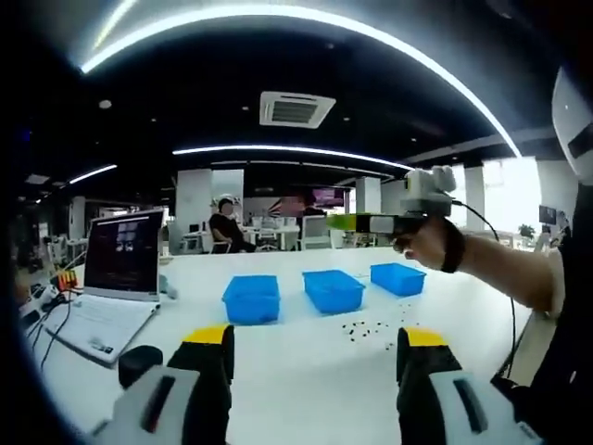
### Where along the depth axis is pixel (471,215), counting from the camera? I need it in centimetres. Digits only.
351.4

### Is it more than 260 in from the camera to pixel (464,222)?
No.

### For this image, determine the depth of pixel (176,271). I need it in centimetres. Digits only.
68.9

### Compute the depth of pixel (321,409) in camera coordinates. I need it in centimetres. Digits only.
16.1

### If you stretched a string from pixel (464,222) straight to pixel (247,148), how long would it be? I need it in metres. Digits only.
5.259

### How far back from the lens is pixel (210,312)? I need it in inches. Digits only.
15.1

